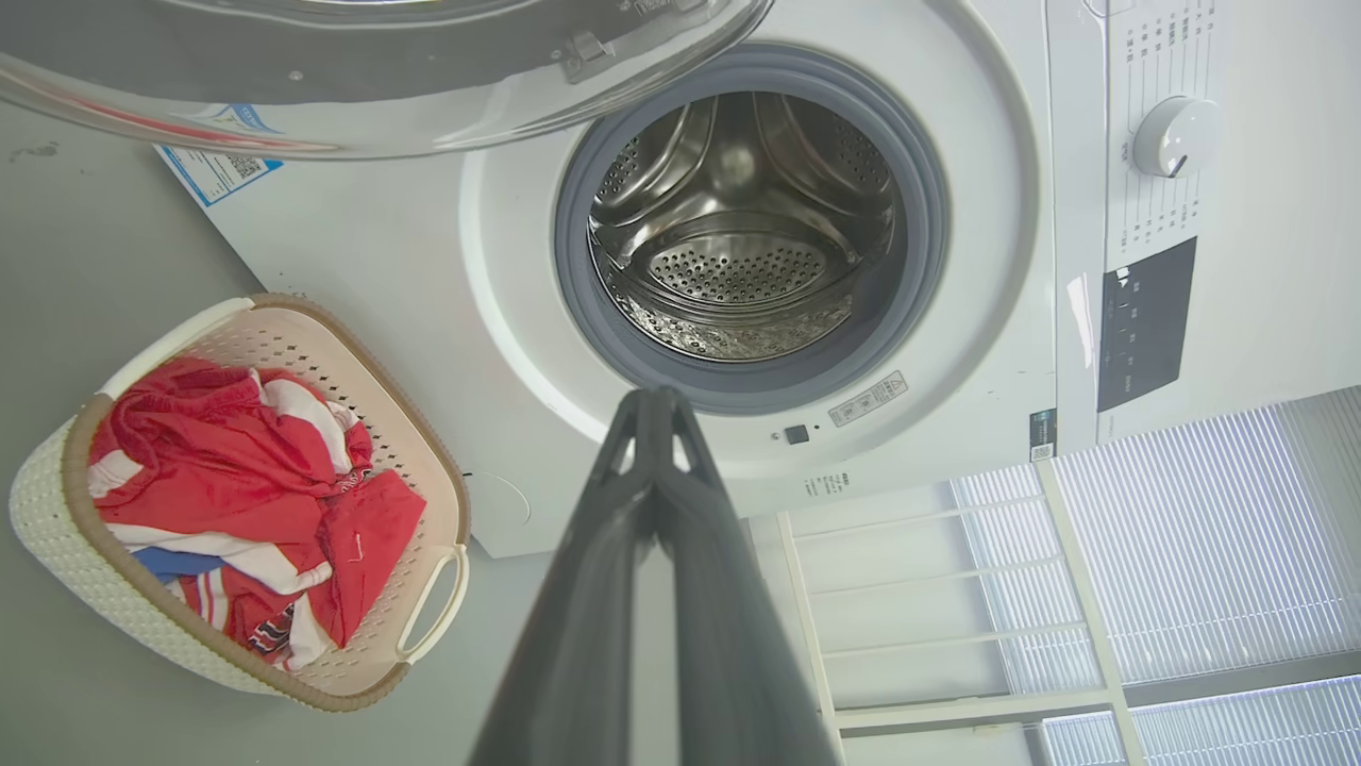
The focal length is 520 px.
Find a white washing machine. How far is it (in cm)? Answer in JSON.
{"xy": [990, 219], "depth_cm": 42.3}
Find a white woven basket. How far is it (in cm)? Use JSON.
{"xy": [267, 331], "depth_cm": 43.4}
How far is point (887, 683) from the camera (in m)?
1.54
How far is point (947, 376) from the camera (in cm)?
50.5
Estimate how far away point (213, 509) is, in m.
0.37
